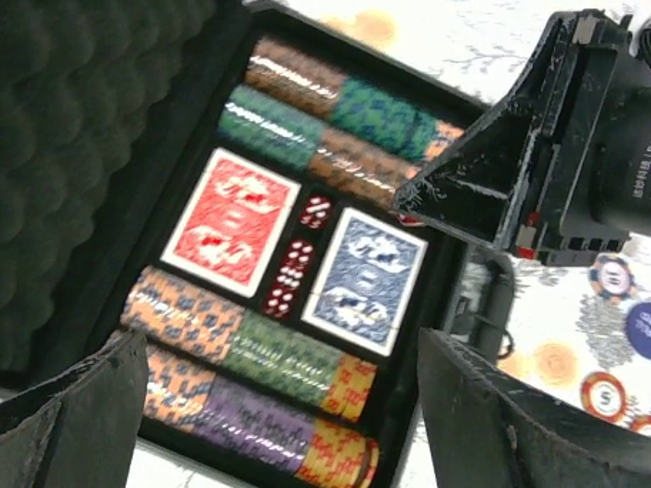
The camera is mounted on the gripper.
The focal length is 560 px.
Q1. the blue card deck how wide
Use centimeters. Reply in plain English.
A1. 6.6 cm wide.

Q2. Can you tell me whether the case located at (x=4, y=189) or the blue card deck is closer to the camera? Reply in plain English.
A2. That's the case.

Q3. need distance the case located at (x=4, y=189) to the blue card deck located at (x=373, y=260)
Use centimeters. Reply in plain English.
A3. 24.6 cm

